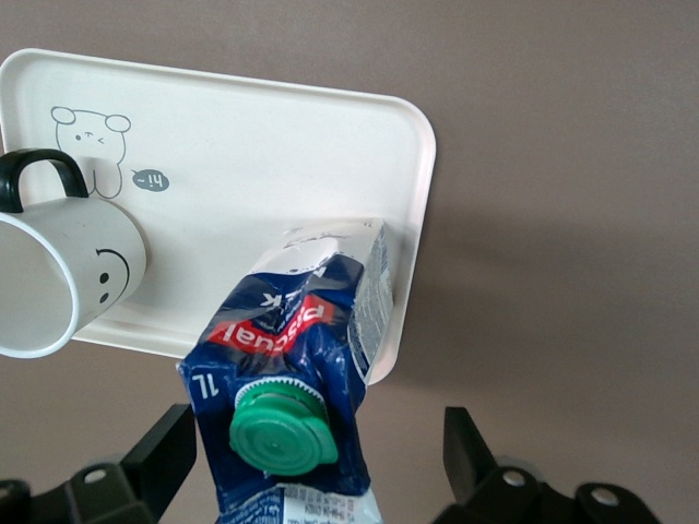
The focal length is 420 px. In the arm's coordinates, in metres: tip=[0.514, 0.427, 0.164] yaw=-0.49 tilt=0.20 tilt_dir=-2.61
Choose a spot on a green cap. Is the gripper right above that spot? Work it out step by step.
Green cap: at (280, 433)
Where the gripper would land: (324, 417)
Gap right in the picture ≈ -0.008 m
Gap up in the picture ≈ 0.016 m (as if seen from straight overhead; perspective puts the point's pixel below the landing spot)
Picture right, in the arm's axes = (cos(yaw), sin(yaw)) = (cos(-0.49), sin(-0.49)) = (0.882, -0.471)
Picture up, in the arm's axes = (-sin(yaw), cos(yaw)) = (0.471, 0.882)
Move = gap right × picture right + gap up × picture up = -0.008 × (0.882, -0.471) + 0.016 × (0.471, 0.882) = (0.000, 0.018) m
Target = tip + move = (0.514, 0.427) + (0.000, 0.018) = (0.514, 0.445) m
Distance to move = √(0.000² + 0.018²) = 0.018 m
Lined up (within 0.02 m)? 0.018 < 0.02, so yes
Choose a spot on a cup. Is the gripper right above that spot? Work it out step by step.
Cup: at (71, 250)
Where the gripper would land: (324, 417)
Gap right in the picture ≈ -0.168 m
Gap up in the picture ≈ 0.042 m
Picture right, in the arm's axes = (cos(yaw), sin(yaw)) = (cos(-0.49), sin(-0.49)) = (0.882, -0.471)
Picture up, in the arm's axes = (-sin(yaw), cos(yaw)) = (0.471, 0.882)
Move = gap right × picture right + gap up × picture up = -0.168 × (0.882, -0.471) + 0.042 × (0.471, 0.882) = (-0.128, 0.116) m
Target = tip + move = (0.514, 0.427) + (-0.128, 0.116) = (0.386, 0.543) m
Distance to move = √((-0.128)² + 0.116²) = 0.173 m
Lined up (within 0.02 m)? 0.173 ≥ 0.02, so no
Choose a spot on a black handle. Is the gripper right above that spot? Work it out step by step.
Black handle: at (13, 163)
Where the gripper would land: (324, 417)
Gap right in the picture ≈ -0.198 m
Gap up in the picture ≈ 0.094 m
Picture right, in the arm's axes = (cos(yaw), sin(yaw)) = (cos(-0.49), sin(-0.49)) = (0.882, -0.471)
Picture up, in the arm's axes = (-sin(yaw), cos(yaw)) = (0.471, 0.882)
Move = gap right × picture right + gap up × picture up = -0.198 × (0.882, -0.471) + 0.094 × (0.471, 0.882) = (-0.130, 0.176) m
Target = tip + move = (0.514, 0.427) + (-0.130, 0.176) = (0.384, 0.603) m
Distance to move = √((-0.130)² + 0.176²) = 0.219 m
Lined up (within 0.02 m)? 0.219 ≥ 0.02, so no
